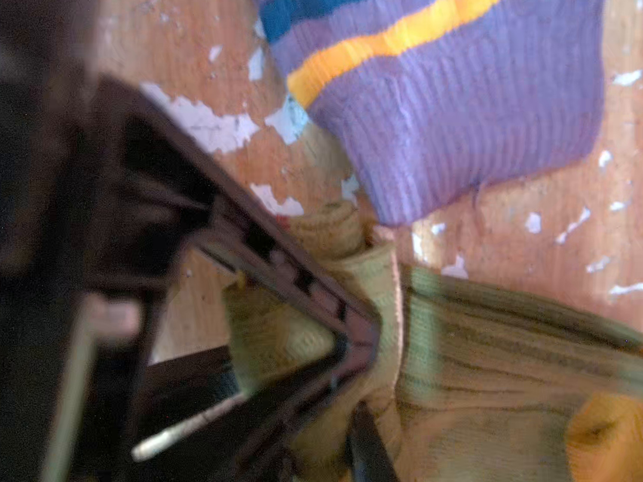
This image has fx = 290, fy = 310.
<question>In this image, which is closer: the surface at (345,63) or the surface at (470,242)? Tell me briefly.</question>
<answer>That's the surface at (345,63).</answer>
<question>Tell me the distance from the viewpoint to the surface at (534,107). I need it in m. Round it. Tell me briefly.</question>
<answer>Roughly 0.08 m.</answer>
<question>depth of the surface at (304,463)
I need it in m. Round it. Tell me briefly.</question>
<answer>0.07 m or so.</answer>
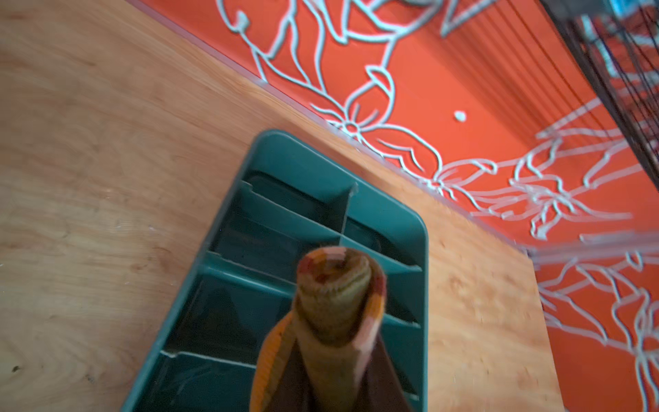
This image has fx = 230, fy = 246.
<question>In this image, which is closer: the surface at (379,107) or the surface at (196,82)? Tell me briefly.</question>
<answer>That's the surface at (196,82).</answer>
<question>Tell me the distance from the viewpoint to the surface at (384,375). I need it in m. Round it. Tell me briefly.</question>
<answer>Roughly 0.07 m.</answer>
<question>depth of the surface at (73,369)
I need it in m. Round it. Tell me briefly.</question>
<answer>0.17 m or so.</answer>
